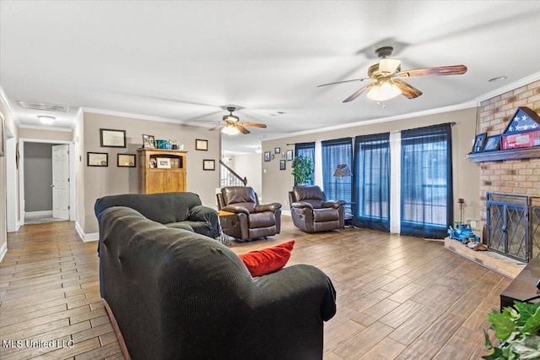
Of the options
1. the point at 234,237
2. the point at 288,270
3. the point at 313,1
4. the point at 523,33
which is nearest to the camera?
the point at 288,270

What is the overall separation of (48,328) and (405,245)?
4.58 m

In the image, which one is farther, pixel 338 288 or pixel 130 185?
pixel 130 185

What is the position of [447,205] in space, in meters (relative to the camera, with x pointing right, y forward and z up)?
(3.05, 4.75, -0.44)

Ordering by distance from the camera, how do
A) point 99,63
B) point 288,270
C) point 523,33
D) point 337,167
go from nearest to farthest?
point 288,270
point 523,33
point 99,63
point 337,167

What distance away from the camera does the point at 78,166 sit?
539 cm

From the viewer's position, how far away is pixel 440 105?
4.62 m

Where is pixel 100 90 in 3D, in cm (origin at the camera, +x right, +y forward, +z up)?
(-231, 378, 122)

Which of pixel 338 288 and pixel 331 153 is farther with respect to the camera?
pixel 331 153

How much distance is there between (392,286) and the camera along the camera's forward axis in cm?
281

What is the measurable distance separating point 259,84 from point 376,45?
1523mm

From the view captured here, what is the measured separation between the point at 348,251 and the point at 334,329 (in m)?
2.20

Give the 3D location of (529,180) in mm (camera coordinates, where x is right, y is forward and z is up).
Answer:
(3139, 3348, -5)

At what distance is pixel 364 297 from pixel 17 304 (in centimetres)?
311

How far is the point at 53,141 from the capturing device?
6523mm

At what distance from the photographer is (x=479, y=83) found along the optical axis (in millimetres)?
3539

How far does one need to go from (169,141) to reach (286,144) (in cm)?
347

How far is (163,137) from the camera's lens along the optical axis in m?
5.65

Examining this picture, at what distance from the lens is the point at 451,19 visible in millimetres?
2092

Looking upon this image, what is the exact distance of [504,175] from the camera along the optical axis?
3.73 metres

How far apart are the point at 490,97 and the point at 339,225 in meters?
3.17

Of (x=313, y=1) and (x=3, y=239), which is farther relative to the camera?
(x=3, y=239)

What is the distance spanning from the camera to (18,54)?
2.65m
